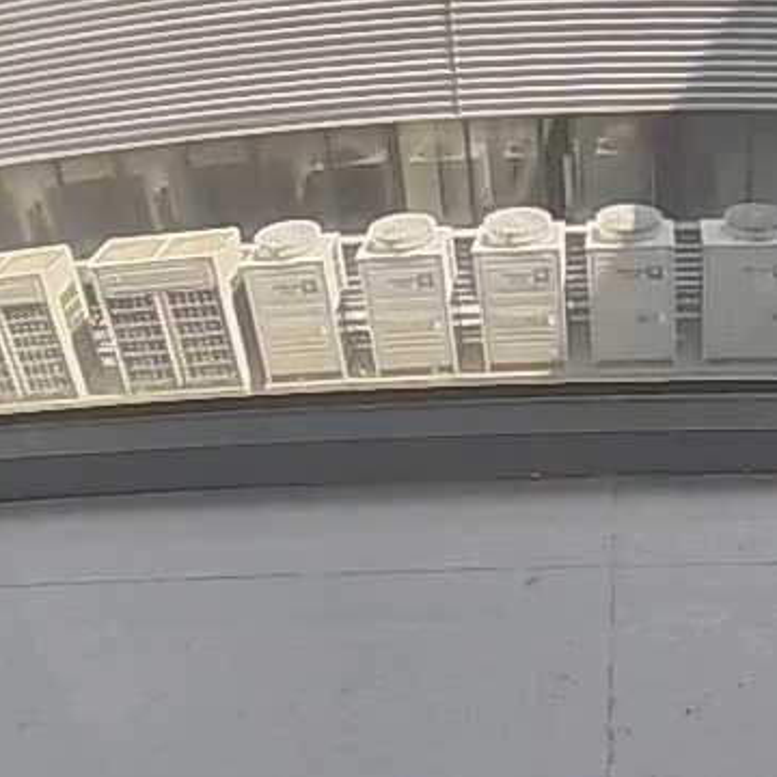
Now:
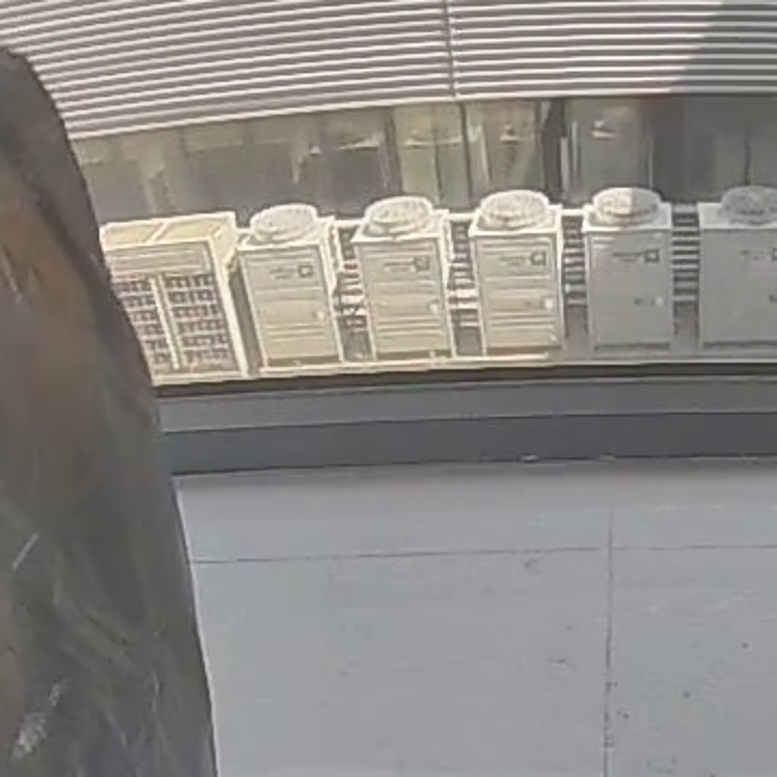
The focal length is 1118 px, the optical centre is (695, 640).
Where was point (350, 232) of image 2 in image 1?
[353, 248]
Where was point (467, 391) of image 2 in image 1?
[470, 408]
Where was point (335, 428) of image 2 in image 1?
[339, 444]
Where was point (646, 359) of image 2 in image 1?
[649, 376]
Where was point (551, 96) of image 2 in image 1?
[554, 113]
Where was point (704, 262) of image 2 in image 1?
[707, 280]
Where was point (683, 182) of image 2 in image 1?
[686, 199]
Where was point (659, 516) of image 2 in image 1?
[661, 533]
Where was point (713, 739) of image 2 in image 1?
[715, 755]
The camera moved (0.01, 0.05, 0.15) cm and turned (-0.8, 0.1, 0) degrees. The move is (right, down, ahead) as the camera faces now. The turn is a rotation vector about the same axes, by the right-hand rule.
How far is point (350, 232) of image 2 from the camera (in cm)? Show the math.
Same point in image 1: (353, 248)
Lens distortion: too large to triangulate
Depth by eye: about 99.5 cm
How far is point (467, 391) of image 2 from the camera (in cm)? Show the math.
Same point in image 1: (470, 408)
Lens distortion: small
Corrected for the turn = (470, 408) rotated by (0.8, -0.1, 0) degrees = (467, 392)
Parallax in y = 392 - 391 = 1 px, too small to triangulate
Depth by eye: about 107.8 cm
